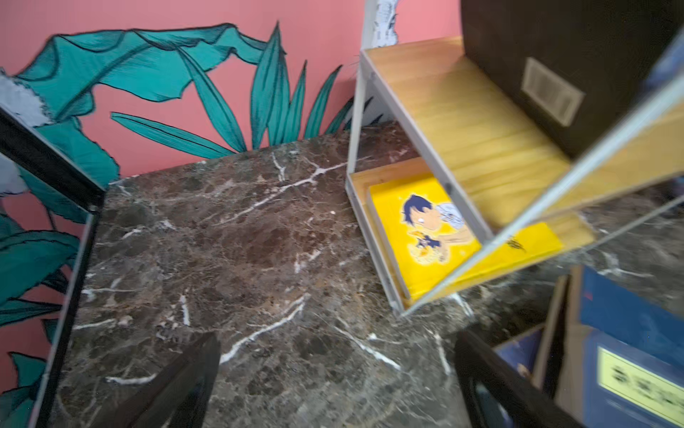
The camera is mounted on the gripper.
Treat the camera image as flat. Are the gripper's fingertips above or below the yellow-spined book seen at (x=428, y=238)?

The gripper's fingertips appear below the yellow-spined book seen at (x=428, y=238) in the camera image.

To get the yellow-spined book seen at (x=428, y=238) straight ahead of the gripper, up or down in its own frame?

It's down in the gripper's frame.

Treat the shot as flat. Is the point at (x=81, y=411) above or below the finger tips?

In the shot, the point at (x=81, y=411) is below the finger tips.

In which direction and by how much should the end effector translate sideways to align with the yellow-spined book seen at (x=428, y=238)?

Estimate: 0.116m to the right.

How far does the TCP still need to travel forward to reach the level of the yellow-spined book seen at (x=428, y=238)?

Close to 0.189m.

